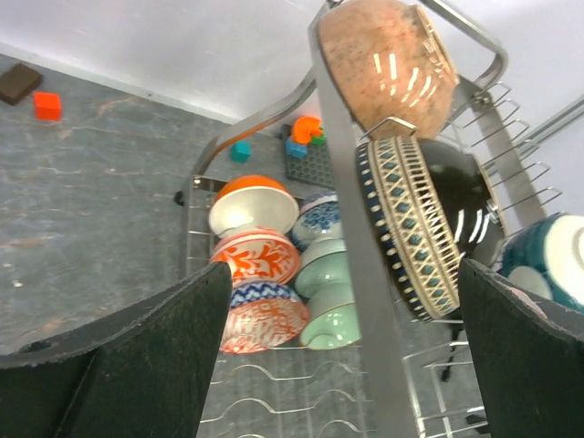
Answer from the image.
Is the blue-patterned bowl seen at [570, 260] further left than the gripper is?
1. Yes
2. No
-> 2
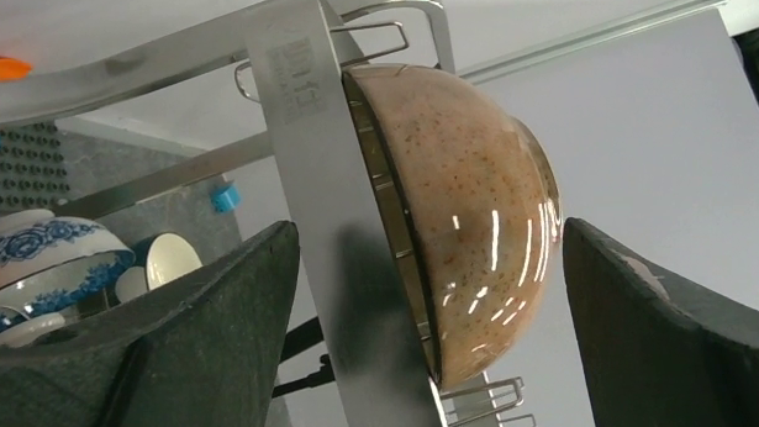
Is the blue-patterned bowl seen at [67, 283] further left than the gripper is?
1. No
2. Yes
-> 2
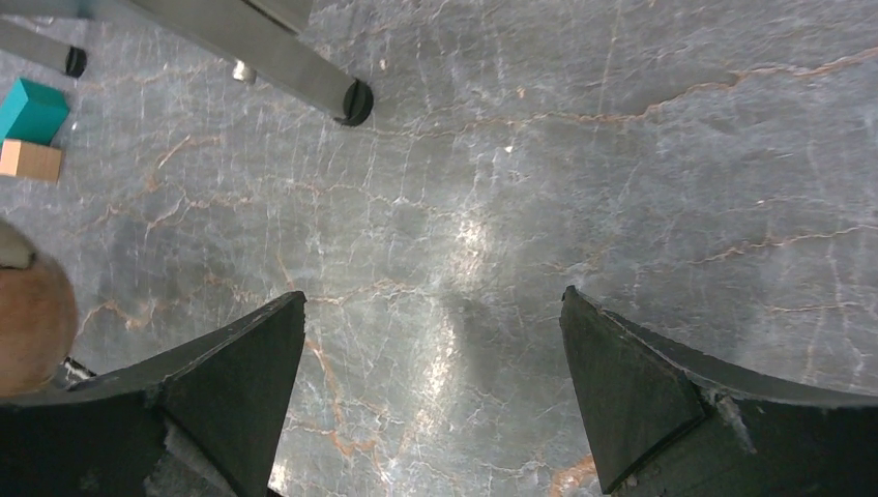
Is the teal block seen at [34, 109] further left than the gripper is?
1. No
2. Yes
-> 2
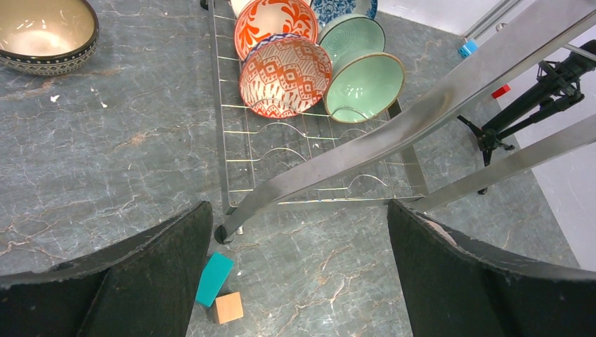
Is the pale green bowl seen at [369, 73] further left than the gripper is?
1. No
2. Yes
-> 1
